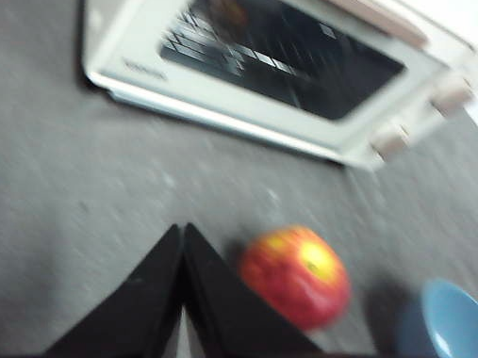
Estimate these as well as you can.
in the image, relative to the apple at column 288, row 266, is the blue bowl at column 426, row 329 left or right? Format: JSON
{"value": "right"}
To reach the apple at column 288, row 266 in this image, which way should the blue bowl at column 426, row 329 go vertically? Format: JSON
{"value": "up"}
Is 12 centimeters forward too short, in the sense that the gripper's fingertips would stop short of the blue bowl at column 426, row 329? Format: JSON
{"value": true}
